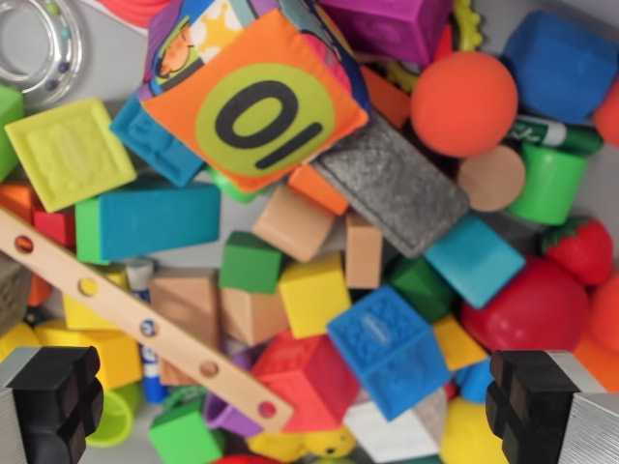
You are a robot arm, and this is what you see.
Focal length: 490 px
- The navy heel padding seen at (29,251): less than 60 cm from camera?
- This photo doesn't show any navy heel padding.
- Out of the glossy red plastic ball seen at (537,307) and the spot at pixel (30,286), which one is the farther away? Reply in plain English.
- In terms of distance to the camera, between the glossy red plastic ball seen at (537,307) and the spot at pixel (30,286) the larger belongs to the spot at pixel (30,286).
